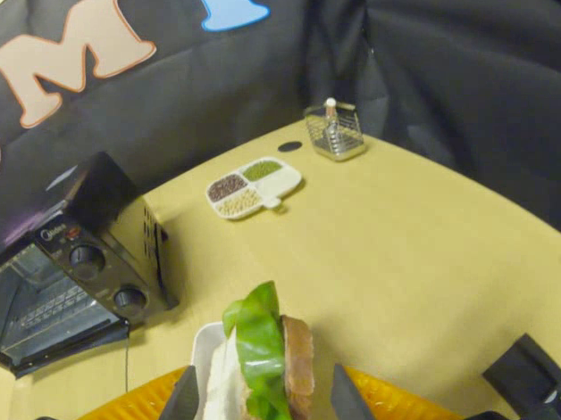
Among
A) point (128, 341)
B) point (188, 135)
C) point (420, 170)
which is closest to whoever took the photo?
point (128, 341)

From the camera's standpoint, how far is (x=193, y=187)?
61.0 cm

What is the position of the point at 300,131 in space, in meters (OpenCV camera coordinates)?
(0.050, -0.227, 0.707)

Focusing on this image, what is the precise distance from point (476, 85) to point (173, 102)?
75.7 centimetres

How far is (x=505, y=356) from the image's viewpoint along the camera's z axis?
0.519 ft

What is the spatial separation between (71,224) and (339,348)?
26.9cm

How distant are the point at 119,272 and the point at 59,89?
0.581 m

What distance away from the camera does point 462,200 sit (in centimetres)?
33.4

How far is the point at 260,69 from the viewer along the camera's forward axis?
65.1cm

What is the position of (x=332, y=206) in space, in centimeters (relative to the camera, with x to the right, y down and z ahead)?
(7.2, -0.7, 39.9)

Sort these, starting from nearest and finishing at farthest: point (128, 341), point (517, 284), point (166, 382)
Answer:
point (166, 382) < point (517, 284) < point (128, 341)

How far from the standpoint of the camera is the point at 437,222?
315mm

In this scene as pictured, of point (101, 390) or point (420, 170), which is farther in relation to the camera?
point (420, 170)

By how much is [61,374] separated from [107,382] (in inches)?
4.30

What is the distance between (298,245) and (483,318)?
0.227 m

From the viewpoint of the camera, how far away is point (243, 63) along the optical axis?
627 mm

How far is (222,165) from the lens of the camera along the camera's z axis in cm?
66.6

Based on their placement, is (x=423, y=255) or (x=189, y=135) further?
(x=189, y=135)

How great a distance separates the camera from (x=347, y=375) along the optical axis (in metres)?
0.111

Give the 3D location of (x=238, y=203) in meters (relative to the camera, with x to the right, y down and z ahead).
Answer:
(-0.065, -0.012, 0.461)

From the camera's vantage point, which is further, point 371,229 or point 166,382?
point 371,229

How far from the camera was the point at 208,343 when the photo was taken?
0.227m

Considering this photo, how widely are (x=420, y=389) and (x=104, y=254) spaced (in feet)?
1.015
